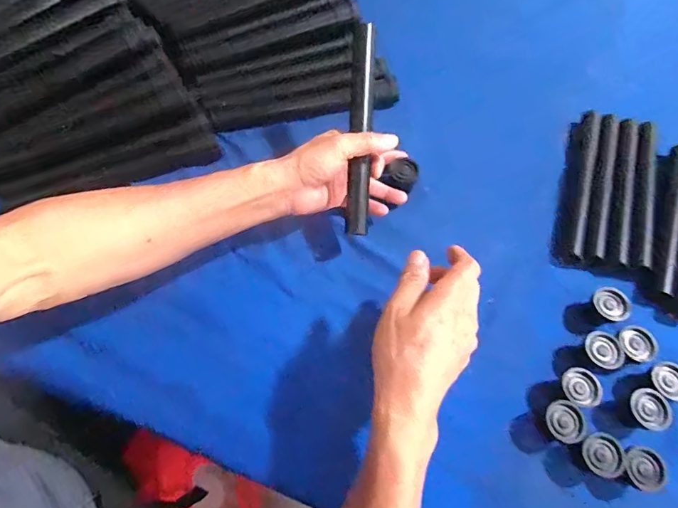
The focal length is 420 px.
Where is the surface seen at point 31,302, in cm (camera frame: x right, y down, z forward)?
(-24.6, 3.9, 35.2)

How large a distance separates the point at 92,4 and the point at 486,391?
0.676 metres

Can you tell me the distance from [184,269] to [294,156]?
18.0 centimetres

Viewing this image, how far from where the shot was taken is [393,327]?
31.9 cm

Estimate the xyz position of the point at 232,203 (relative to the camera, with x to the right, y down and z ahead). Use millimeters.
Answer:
(-102, -48, 417)

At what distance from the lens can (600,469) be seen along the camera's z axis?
0.348 meters

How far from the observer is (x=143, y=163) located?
21.53 inches

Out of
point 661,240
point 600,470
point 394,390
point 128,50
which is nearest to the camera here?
point 394,390

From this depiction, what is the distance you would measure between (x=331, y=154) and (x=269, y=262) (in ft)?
0.472

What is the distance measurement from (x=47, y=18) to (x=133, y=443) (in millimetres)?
563

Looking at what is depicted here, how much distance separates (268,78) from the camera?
0.584 meters

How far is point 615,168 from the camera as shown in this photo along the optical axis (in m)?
0.499

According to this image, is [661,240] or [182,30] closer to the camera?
[661,240]

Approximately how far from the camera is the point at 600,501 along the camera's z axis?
0.358 meters

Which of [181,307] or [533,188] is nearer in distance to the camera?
[181,307]

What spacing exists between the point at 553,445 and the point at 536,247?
0.208 metres

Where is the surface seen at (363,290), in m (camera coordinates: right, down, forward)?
(0.028, 0.040, 0.462)

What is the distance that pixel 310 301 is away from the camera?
0.466m

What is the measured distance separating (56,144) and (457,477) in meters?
0.569

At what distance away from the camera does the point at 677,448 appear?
14.77 inches

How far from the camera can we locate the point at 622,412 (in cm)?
39.2

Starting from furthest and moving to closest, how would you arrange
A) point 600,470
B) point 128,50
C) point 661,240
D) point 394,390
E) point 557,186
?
point 128,50 → point 557,186 → point 661,240 → point 600,470 → point 394,390

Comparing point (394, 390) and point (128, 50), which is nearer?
point (394, 390)
